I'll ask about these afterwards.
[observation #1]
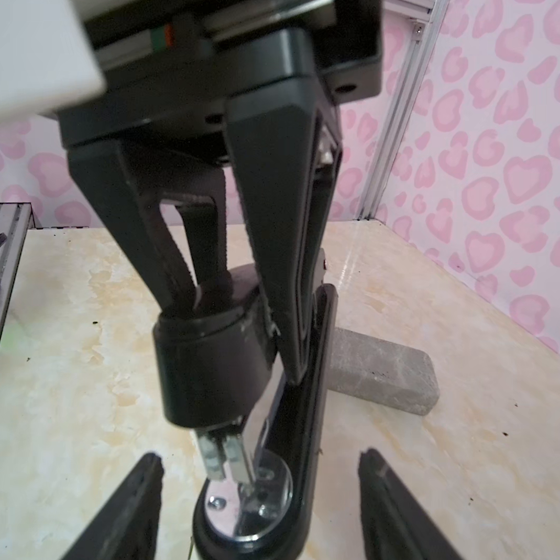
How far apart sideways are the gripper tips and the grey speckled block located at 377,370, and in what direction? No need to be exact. 0.13 metres to the right.
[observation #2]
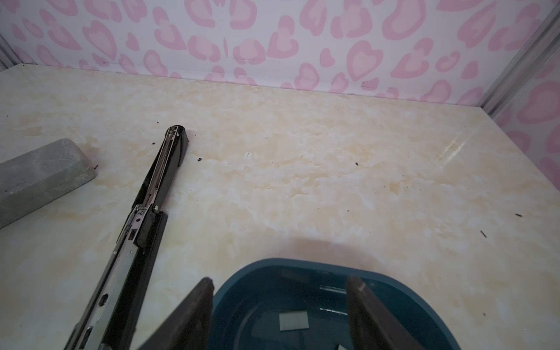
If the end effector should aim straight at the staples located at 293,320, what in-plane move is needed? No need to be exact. 0.02 metres to the right, 0.10 metres down.
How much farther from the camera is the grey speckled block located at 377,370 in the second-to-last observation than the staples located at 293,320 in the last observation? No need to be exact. 0.20 metres.
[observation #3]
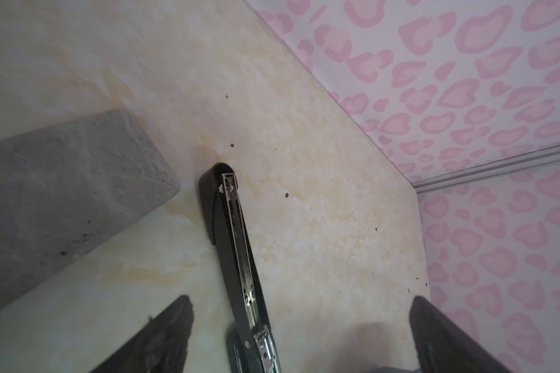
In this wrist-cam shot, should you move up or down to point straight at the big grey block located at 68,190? Up.
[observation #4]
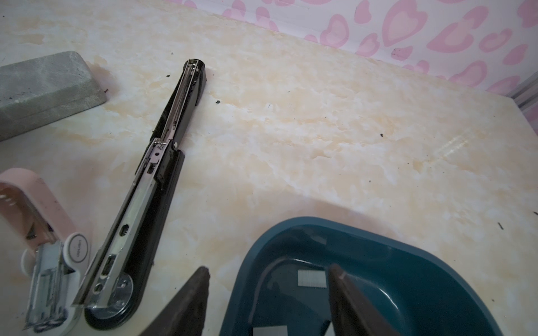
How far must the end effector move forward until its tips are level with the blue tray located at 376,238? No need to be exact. 0.04 metres.
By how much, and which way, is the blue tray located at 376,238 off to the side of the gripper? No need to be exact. 0.08 metres to the right.
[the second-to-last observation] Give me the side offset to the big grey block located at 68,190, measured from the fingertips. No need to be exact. 0.12 metres to the left.
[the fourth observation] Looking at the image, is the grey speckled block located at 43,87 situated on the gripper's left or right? Left.
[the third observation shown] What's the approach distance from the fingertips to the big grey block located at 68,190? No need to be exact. 0.05 metres.
